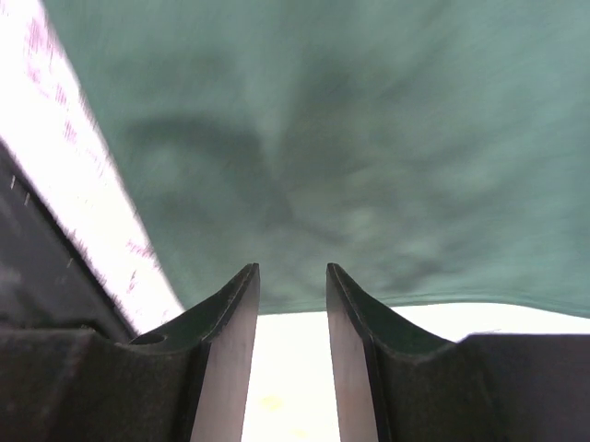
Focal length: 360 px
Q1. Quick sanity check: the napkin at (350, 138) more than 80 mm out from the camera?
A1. yes

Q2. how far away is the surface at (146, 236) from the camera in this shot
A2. Roughly 196 mm.

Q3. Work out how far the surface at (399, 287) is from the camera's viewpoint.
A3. Its depth is about 198 mm.

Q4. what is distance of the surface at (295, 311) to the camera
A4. I'd say 215 mm.

